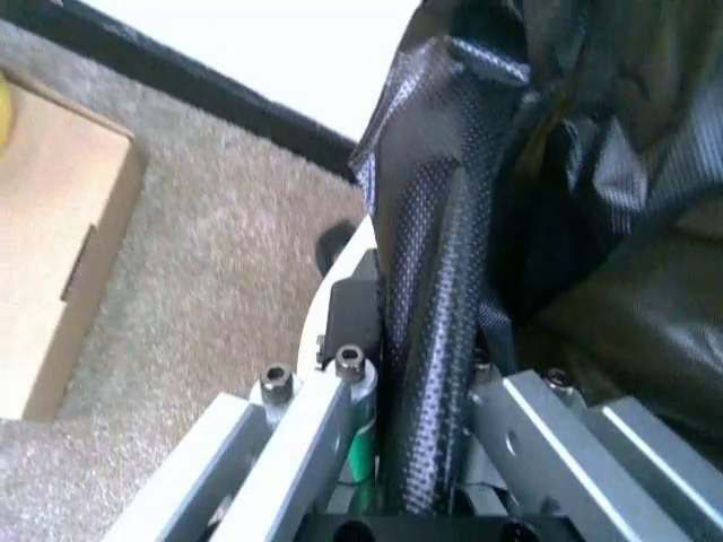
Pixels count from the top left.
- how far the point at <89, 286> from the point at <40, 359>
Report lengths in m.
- Around 0.061 m, point to point.
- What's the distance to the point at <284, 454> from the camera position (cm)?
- Roughly 6.6 cm from the viewpoint.
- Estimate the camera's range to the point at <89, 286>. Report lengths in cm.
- Looks like 30.0 cm.
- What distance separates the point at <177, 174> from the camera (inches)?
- Its depth is about 15.0 in.
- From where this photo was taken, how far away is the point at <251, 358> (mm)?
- That's 369 mm.
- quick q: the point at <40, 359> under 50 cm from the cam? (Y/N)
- Y
